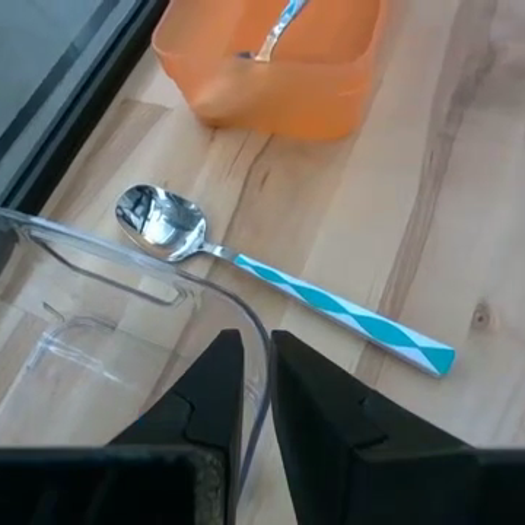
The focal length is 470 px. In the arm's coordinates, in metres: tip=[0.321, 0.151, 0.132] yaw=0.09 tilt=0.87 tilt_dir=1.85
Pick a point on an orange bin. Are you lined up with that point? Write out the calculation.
Orange bin: pixel (298, 95)
Going straight down, the gripper lands at: (299, 440)
Gap right in the picture ≈ 0.020 m
Gap up in the picture ≈ 0.174 m
Picture right, in the arm's axes = (cos(yaw), sin(yaw)) = (cos(0.09), sin(0.09)) = (0.996, 0.090)
Picture up, in the arm's axes = (-sin(yaw), cos(yaw)) = (-0.090, 0.996)
Move = gap right · picture right + gap up · picture up = 0.020 · (0.996, 0.090) + 0.174 · (-0.090, 0.996) = (0.004, 0.175) m
Goal = tip + move = (0.321, 0.151) + (0.004, 0.175) = (0.325, 0.326) m
Length of the move = √(0.004² + 0.175²) = 0.175 m
Lined up (within 0.02 m)? 0.175 ≥ 0.02, so no
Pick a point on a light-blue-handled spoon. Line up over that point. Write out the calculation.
Light-blue-handled spoon: pixel (161, 219)
Going straight down, the gripper lands at: (299, 440)
Gap right in the picture ≈ -0.066 m
Gap up in the picture ≈ 0.120 m
Picture right, in the arm's axes = (cos(yaw), sin(yaw)) = (cos(0.09), sin(0.09)) = (0.996, 0.090)
Picture up, in the arm's axes = (-sin(yaw), cos(yaw)) = (-0.090, 0.996)
Move = gap right · picture right + gap up · picture up = -0.066 · (0.996, 0.090) + 0.120 · (-0.090, 0.996) = (-0.077, 0.114) m
Goal = tip + move = (0.321, 0.151) + (-0.077, 0.114) = (0.244, 0.265) m
Length of the move = √((-0.077)² + 0.114²) = 0.138 m
Lined up to begin with (within 0.02 m)? 0.138 ≥ 0.02, so no
